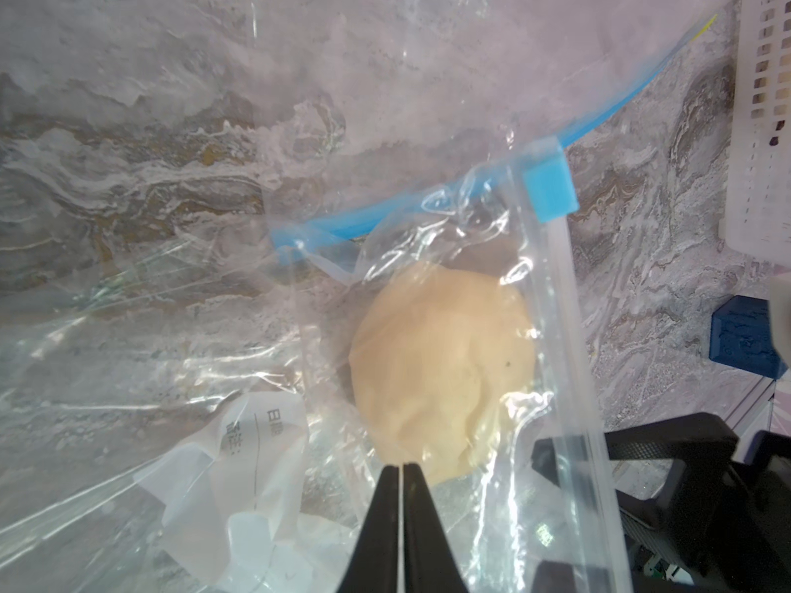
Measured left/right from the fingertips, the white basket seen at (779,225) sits 12.2 inches to the right.
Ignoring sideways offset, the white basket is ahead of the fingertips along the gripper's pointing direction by 8.0 inches.
